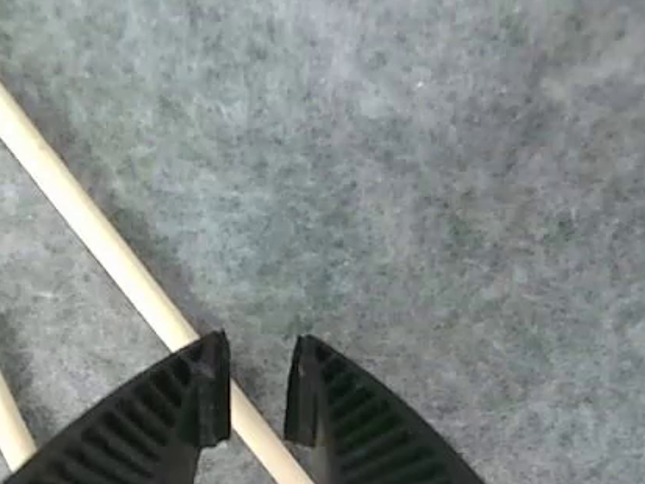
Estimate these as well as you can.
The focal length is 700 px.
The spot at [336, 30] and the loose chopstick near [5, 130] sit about 6 centimetres from each other.
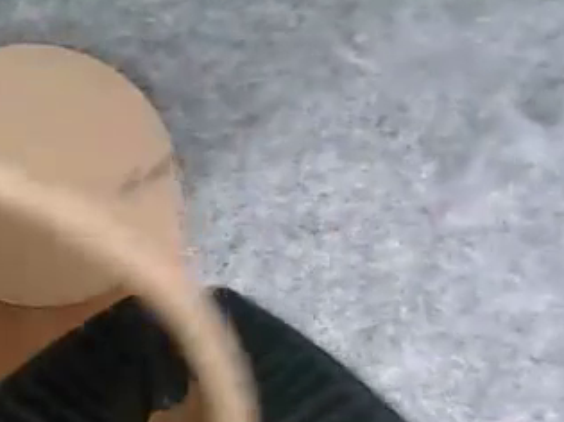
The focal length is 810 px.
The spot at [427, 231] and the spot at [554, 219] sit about 3 centimetres from each other.
